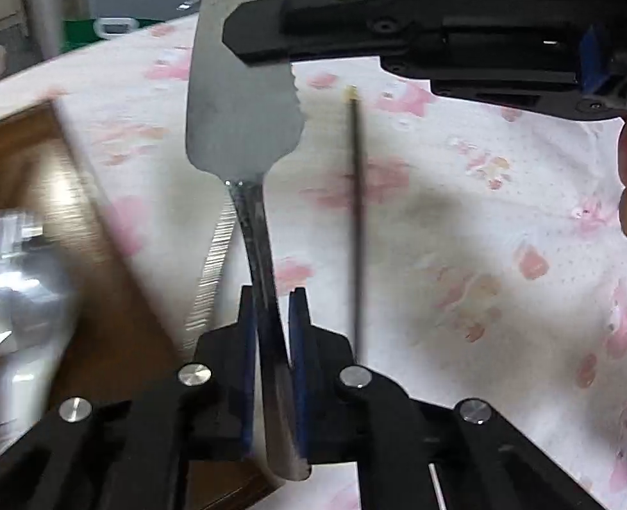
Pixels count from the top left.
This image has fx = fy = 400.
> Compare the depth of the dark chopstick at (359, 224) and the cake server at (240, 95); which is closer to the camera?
The cake server.
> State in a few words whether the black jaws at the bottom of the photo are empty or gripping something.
Gripping something
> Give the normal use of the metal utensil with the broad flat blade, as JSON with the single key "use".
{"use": "cutting and serving slices of cake or pie"}
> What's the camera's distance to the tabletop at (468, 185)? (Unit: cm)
Around 27.8 cm.
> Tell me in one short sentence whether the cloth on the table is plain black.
No, the cloth is pale with a pink floral pattern.
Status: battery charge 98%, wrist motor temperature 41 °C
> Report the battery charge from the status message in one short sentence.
The battery charge is 98%.
